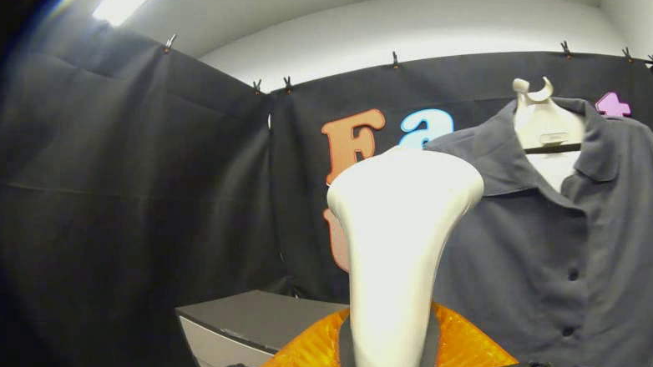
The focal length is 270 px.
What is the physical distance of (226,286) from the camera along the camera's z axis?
0.975 m

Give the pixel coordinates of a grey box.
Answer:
(239,327)

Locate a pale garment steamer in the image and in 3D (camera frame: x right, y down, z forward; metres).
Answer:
[397, 248], at (0.030, 0.033, 0.112)

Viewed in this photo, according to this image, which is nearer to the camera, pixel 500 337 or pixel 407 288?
pixel 407 288

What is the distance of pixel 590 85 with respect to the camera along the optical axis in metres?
0.651

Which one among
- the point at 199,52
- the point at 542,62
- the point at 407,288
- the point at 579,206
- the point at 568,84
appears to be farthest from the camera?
the point at 199,52

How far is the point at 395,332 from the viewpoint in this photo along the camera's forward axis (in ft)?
0.291

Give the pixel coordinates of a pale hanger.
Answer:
(544, 119)

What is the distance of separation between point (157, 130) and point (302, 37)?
1.645 meters

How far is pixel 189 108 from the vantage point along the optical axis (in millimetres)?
963

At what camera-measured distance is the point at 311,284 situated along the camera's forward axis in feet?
3.880

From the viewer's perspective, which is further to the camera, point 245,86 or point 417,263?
point 245,86

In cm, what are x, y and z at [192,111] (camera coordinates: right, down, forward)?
(-55.3, -32.6, 97.3)

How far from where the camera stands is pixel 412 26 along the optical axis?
61.00 inches

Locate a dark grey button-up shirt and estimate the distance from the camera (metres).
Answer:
(581,248), 0.219 metres

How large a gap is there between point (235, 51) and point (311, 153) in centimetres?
196.8

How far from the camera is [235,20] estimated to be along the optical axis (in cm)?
210.3

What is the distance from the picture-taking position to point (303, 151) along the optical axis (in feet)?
4.187

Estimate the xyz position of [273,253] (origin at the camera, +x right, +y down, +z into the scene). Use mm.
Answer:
(-257, 363, 1222)

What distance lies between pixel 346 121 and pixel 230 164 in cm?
55.0

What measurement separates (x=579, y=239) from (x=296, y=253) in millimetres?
1143
